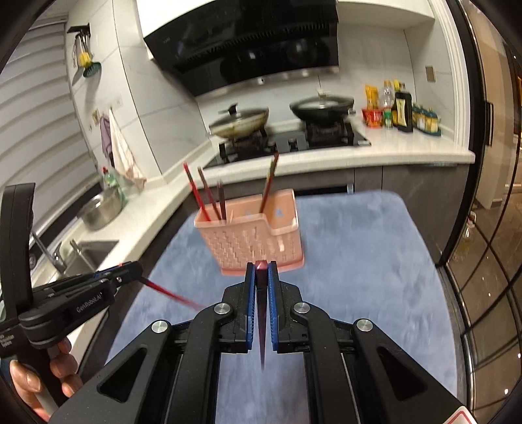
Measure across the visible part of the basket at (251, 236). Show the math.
Real size ≈ 17.7 cm
Edges: (207, 245), (298, 227)
Size in the image = sqrt((298 - 207)^2 + (245 - 227)^2) = 93 px
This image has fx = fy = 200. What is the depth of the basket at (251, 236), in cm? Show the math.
Distance = focal length * real size / size in the image = 200 * 17.7 / 93 = 38.1 cm
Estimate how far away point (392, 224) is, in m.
0.415
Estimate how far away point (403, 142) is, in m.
0.675
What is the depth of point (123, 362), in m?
0.042
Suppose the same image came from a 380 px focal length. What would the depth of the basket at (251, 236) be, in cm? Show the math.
Distance = focal length * real size / size in the image = 380 * 17.7 / 93 = 72.3 cm
